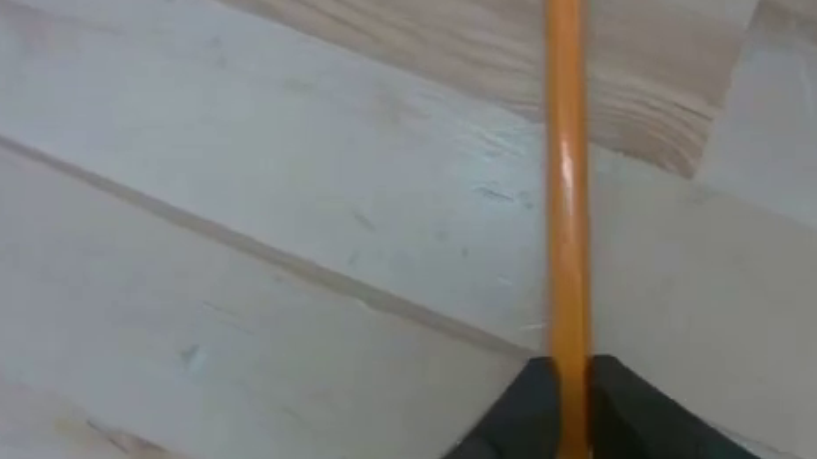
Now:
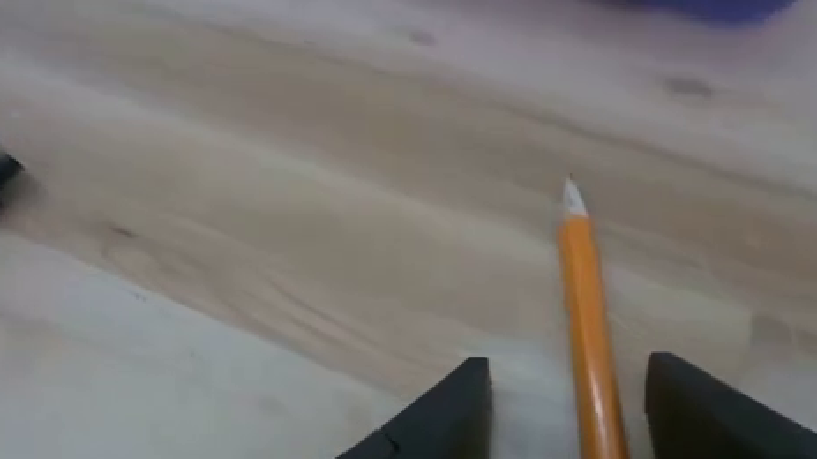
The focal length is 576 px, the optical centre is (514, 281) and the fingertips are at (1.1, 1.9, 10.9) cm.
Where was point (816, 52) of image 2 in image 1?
out of view
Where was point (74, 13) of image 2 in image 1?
out of view
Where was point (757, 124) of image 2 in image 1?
out of view
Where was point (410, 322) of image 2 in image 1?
[424, 4]
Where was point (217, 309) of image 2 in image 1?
out of view
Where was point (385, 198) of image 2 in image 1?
out of view
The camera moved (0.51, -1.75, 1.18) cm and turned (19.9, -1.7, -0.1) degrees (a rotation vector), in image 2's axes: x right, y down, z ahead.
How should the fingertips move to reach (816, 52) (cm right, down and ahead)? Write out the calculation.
Match in image 1: out of view, so can't triangulate
Depth by eye ≈ 12.2 cm
Right of the camera = (x - centre x) × depth / focal length = (816 - 514) × 12.2 / 576 = 6.4 cm
Down from the camera = (y - centre y) × depth / focal length = (52 - 281) × 12.2 / 576 = -4.9 cm
From the fingertips = (right, down, depth) - fingertips = (6.4, -4.9, 12.2) - (1.1, 1.9, 10.9) = (5.3, -6.8, 1.3) cm
Would closing now pinch that exact spot? no
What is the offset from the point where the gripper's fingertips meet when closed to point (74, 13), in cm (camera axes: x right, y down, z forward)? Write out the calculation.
Match in image 1: out of view, so can't triangulate
Depth by eye ≈ 12.4 cm
Right of the camera ≈ -9.6 cm
Down from the camera ≈ -5.9 cm
From the fingertips = (right, down, depth) - fingertips = (-9.6, -5.9, 12.4) - (1.1, 1.9, 10.9) = (-10.7, -7.8, 1.5) cm
Would closing now pinch that exact spot? no
